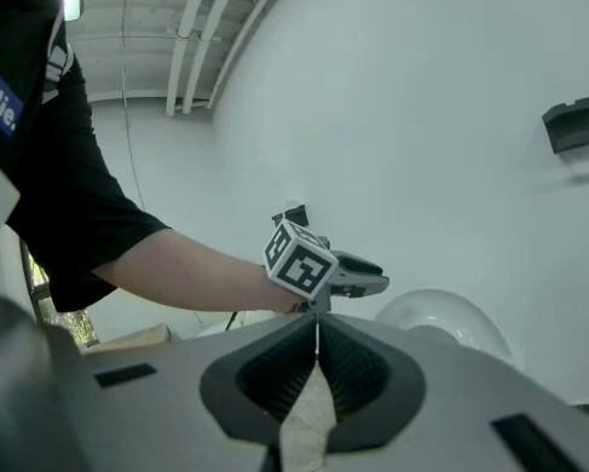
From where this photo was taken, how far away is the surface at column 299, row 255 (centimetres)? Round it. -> 21 centimetres
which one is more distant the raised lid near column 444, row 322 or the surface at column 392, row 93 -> the surface at column 392, row 93
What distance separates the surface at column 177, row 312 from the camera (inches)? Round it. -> 58 inches
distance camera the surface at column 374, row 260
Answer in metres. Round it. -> 0.67 metres
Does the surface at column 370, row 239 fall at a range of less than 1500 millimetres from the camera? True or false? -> true
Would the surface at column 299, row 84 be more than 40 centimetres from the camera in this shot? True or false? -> true
